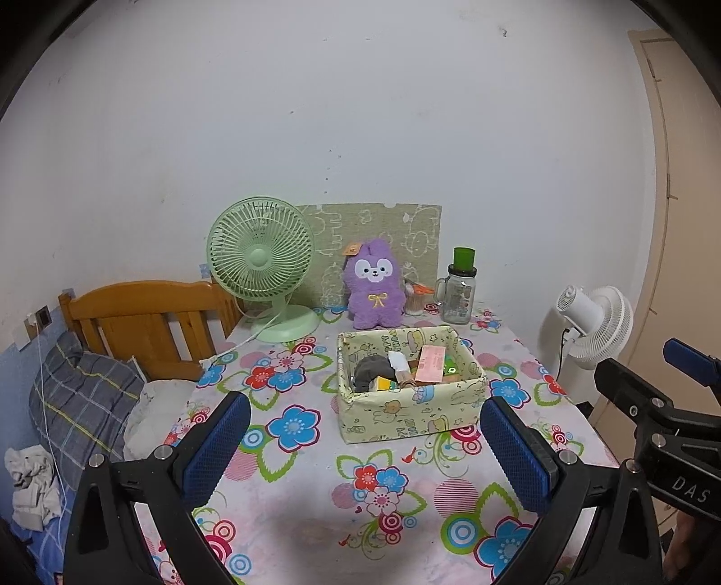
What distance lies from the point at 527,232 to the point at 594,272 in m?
0.40

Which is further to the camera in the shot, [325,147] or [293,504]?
[325,147]

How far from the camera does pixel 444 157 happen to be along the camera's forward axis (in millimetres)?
622

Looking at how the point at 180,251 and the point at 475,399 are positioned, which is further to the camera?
the point at 180,251

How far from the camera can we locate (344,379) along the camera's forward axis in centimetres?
35.1

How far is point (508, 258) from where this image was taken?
29.59 inches

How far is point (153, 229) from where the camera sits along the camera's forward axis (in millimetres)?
635

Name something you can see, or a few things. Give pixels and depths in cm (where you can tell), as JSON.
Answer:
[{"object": "plaid pillow", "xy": [80, 395]}, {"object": "pink packet", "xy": [430, 363], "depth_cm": 41.1}, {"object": "green patterned board", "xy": [419, 234], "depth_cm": 71.4}, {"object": "green cap", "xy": [464, 259], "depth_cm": 61.4}, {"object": "table", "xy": [316, 517], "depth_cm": 25.7}]

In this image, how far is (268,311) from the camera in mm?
702

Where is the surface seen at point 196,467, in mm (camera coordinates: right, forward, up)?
(-50, 62, -46)

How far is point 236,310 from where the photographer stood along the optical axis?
28.80 inches

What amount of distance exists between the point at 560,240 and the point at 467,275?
0.45 m

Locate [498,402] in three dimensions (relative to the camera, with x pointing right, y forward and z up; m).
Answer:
(0.054, 0.099, -0.036)

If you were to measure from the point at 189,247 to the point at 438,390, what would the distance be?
74.9cm

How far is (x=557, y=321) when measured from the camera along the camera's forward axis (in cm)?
86.0

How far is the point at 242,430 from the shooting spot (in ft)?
0.32

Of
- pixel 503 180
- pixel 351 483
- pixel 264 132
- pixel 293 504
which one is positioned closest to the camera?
pixel 293 504

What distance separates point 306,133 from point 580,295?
88.9 centimetres
